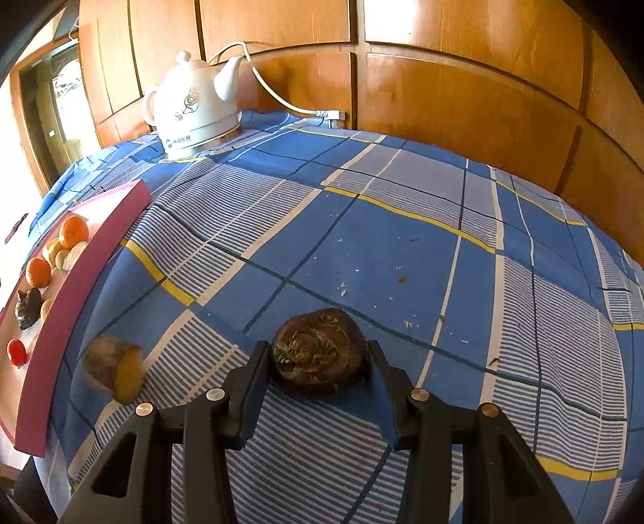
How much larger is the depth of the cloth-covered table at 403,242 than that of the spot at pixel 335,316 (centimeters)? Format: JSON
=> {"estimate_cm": 6.1}
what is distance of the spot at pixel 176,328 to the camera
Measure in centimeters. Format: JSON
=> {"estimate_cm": 12.9}
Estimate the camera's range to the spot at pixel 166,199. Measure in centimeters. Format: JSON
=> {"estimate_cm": 20.2}
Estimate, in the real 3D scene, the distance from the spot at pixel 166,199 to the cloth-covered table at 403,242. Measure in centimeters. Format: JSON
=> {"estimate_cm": 21.9}
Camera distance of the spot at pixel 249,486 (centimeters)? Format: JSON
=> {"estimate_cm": 7.7}
